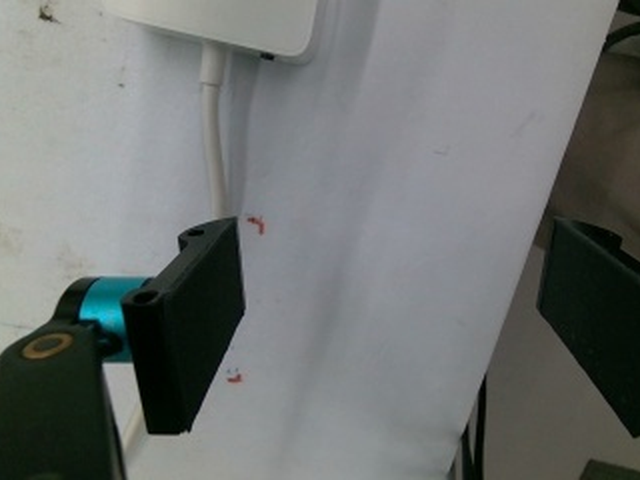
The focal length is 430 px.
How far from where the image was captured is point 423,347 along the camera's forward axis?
0.802 feet

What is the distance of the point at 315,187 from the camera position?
8.79 inches

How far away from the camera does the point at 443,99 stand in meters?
0.207

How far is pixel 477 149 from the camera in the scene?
0.212 metres

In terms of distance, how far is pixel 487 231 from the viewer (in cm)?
22.3

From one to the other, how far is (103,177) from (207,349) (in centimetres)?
17.5

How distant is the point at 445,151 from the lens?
0.700ft

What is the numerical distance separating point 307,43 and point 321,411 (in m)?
0.202

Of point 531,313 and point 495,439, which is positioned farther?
point 495,439

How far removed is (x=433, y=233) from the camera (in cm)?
22.5

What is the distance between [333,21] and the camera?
7.91 inches

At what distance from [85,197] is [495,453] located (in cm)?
114.2

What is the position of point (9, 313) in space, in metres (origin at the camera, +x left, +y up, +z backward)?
(0.175, -0.041, -0.256)

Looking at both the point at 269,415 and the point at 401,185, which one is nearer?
the point at 401,185

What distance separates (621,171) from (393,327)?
0.235 m

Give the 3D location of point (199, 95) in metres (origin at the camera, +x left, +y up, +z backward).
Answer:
(0.058, 0.071, -0.215)

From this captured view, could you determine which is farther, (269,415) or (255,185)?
(269,415)

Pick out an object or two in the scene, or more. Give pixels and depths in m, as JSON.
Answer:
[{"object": "white sheet", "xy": [381, 201], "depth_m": 0.223}]
